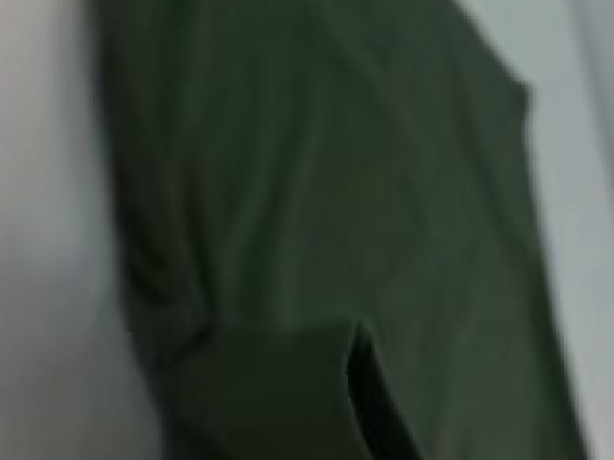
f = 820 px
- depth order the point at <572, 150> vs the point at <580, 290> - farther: point at <572, 150>
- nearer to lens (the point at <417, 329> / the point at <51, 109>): point at <51, 109>
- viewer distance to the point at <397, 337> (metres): 0.421
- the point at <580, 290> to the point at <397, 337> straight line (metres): 0.384
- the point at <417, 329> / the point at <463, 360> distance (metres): 0.052
